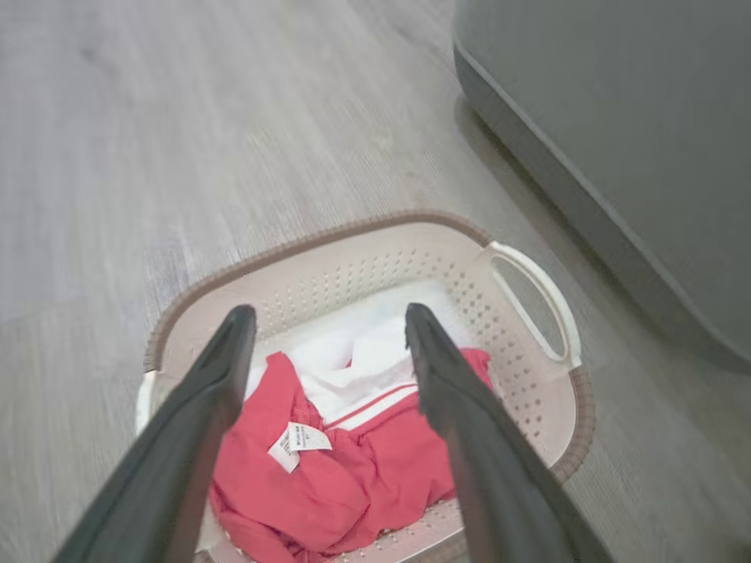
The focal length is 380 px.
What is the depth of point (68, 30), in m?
0.674
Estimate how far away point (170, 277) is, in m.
0.460
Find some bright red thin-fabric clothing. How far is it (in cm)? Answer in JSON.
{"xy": [307, 514], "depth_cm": 26.9}
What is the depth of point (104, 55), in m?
0.646
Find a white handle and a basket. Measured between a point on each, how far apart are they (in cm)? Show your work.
White handle: at (497, 252), depth: about 31.5 cm
Basket: at (317, 274), depth: about 34.5 cm
Offset across the image: about 15.2 cm
Depth offset = 34.5 - 31.5 = 3.0 cm
Straight-line distance = sqrt(offset across the image^2 + depth offset^2) = sqrt(15.2^2 + 3.0^2) = 15.5 cm
